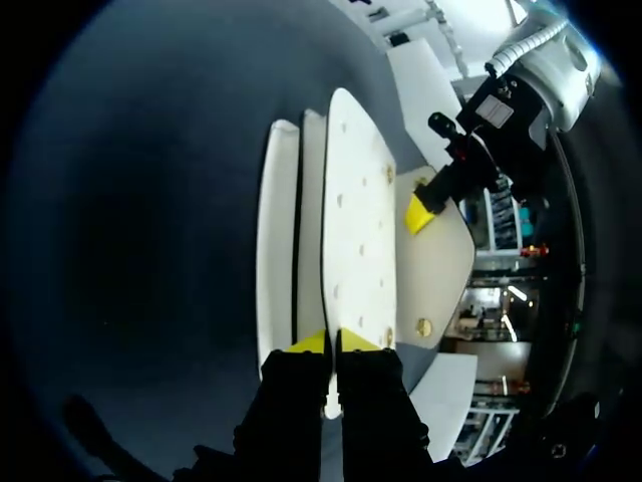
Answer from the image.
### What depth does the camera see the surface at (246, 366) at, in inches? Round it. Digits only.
5

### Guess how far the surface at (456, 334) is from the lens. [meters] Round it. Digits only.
3.13

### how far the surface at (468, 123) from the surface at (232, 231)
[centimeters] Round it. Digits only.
20

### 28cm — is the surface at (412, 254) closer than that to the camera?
yes

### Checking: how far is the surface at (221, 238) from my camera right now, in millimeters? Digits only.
110

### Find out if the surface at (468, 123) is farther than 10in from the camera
no

